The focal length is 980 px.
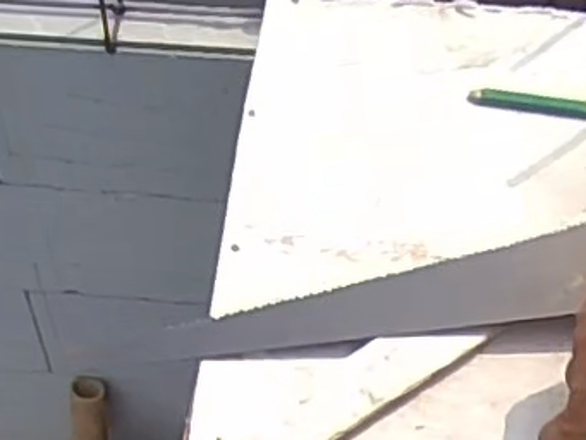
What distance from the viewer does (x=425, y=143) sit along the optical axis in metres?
0.718

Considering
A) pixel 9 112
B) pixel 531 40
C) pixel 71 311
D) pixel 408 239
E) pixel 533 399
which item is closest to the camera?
pixel 533 399

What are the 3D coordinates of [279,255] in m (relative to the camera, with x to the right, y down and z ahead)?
(-0.009, 0.023, 0.646)

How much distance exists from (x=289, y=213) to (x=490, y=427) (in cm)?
19.7

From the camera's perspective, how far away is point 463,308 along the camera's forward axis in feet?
1.966

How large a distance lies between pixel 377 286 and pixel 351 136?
0.480ft

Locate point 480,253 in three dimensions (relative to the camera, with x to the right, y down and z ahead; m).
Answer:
(0.118, 0.021, 0.627)

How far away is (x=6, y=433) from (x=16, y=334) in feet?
1.013

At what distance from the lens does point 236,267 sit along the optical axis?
2.099 feet

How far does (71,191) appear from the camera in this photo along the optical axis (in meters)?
1.098

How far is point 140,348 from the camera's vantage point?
1.319 metres

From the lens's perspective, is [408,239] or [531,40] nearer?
[408,239]

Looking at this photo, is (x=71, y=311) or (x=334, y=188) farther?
(x=71, y=311)

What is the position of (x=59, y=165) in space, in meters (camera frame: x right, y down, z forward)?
(-0.256, -0.059, 1.067)

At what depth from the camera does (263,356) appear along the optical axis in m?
0.590

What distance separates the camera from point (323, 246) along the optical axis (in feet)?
2.144

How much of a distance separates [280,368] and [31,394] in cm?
97.1

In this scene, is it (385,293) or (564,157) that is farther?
(564,157)

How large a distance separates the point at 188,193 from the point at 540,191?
1.600 ft

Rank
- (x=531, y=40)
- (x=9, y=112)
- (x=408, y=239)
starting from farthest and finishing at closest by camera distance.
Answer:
1. (x=9, y=112)
2. (x=531, y=40)
3. (x=408, y=239)

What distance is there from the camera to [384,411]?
56.2 cm

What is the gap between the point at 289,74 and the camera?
0.768m

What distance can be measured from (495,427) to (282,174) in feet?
0.762
